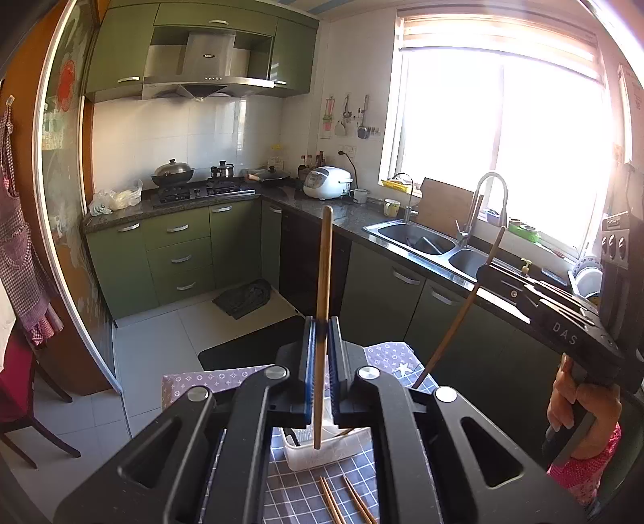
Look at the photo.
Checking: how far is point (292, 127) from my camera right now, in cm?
It's roughly 199.0 cm from the lens.
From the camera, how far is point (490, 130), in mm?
1006 mm or so.
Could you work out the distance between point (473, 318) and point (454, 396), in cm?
I get 86.3 cm.
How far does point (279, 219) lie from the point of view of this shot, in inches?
Roughly 62.8 in.
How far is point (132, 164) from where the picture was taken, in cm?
138.0 cm, roughly.
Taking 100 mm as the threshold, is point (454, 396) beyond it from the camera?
no
